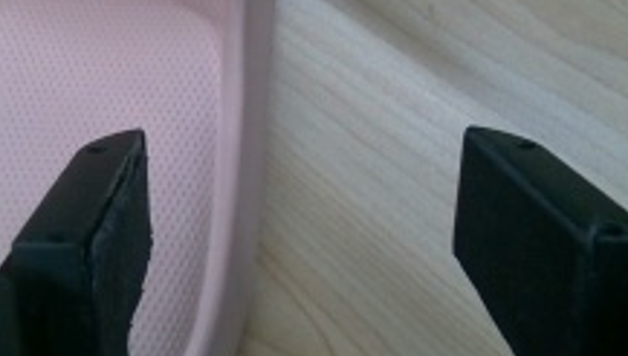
Question: please estimate depth for the spot at pixel <41, 259>
Answer: 6.7 centimetres

Question: Camera-wise, the spot at pixel <290, 111> or the spot at pixel <235, 33>, which is closer?
Answer: the spot at pixel <235, 33>

Question: What's the distance between the spot at pixel <290, 111> and the spot at pixel <403, 232>?
Answer: 4.8 centimetres

Question: What is the distance between the spot at pixel <41, 259> and the spot at pixel <235, 33>, measured point to point?
Answer: 10.0 centimetres

Question: how far is the spot at pixel <444, 250> from the spot at pixel <39, 27> in real life
Answer: 12.7 centimetres

Question: Along the viewing direction, how far away is the spot at pixel <39, 27>?
Answer: 15.6 centimetres

Question: How far into the scene is the spot at pixel <444, 250>, counting from the camera?
Answer: 18.6 centimetres

Question: Let me know how far beyond the spot at pixel <21, 131> the spot at pixel <403, 232> sits along the viewing direction.
Answer: 3.7 centimetres

